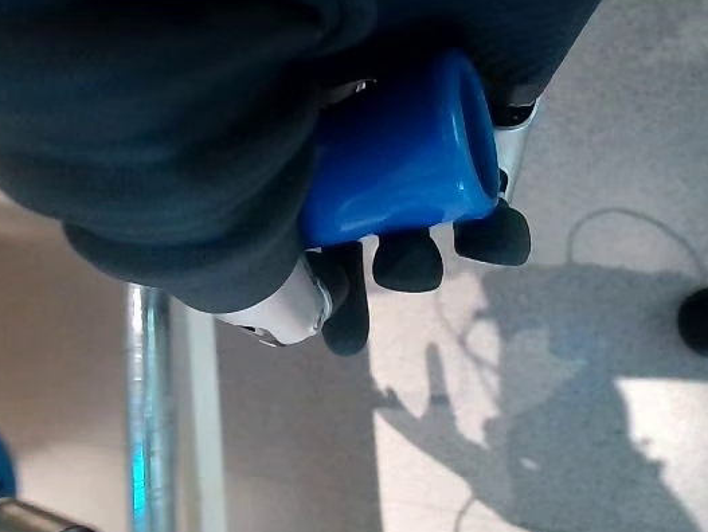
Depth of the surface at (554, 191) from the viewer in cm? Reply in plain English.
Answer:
The distance from the camera to the surface at (554, 191) comes out to 44.7 cm.
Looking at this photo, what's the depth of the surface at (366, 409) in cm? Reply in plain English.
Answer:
The estimated depth of the surface at (366, 409) from the camera is 54.9 cm.
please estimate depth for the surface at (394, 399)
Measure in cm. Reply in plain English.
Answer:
Looking through the camera, the surface at (394, 399) is about 52.9 cm away.
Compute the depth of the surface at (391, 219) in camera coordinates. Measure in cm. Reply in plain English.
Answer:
In this image, the depth of the surface at (391, 219) is roughly 9.3 cm.
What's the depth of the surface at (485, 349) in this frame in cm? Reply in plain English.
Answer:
Relative to the camera, the surface at (485, 349) sits at a depth of 47.3 cm.
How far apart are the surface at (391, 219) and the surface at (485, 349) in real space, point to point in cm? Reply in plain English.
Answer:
Measured in 3D, the distance from the surface at (391, 219) to the surface at (485, 349) is 41.8 cm.
